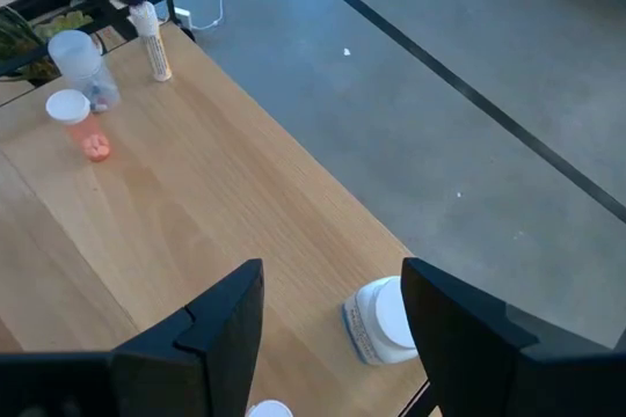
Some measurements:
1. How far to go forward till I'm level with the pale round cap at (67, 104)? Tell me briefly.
Looks like 17.4 cm.
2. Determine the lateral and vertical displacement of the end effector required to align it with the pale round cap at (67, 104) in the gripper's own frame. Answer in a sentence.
Move 17.6 cm left and 3.3 cm up.
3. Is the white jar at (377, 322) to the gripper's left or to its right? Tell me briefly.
Going by the photo, right.
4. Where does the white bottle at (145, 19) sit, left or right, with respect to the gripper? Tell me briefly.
My answer: left.
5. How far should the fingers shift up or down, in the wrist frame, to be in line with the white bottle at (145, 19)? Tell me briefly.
Just 9.3 cm up.
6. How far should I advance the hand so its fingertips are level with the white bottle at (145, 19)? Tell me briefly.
Estimated 23.1 cm.
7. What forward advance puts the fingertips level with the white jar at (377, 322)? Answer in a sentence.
I'd say 7.8 cm.
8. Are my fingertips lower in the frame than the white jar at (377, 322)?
No.
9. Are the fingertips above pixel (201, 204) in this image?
No.
